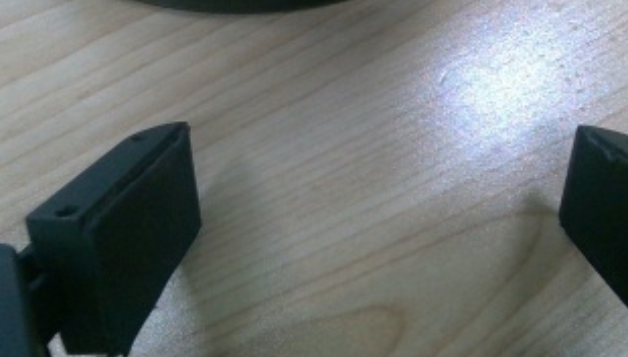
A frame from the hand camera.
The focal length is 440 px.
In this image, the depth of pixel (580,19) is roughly 11.1 centimetres.
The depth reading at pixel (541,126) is 10.1 centimetres.
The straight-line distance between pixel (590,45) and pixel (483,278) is 6.9 centimetres.
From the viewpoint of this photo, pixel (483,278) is 9.1 centimetres away.
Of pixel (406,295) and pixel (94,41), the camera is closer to pixel (406,295).
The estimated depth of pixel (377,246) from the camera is 9.4 centimetres.
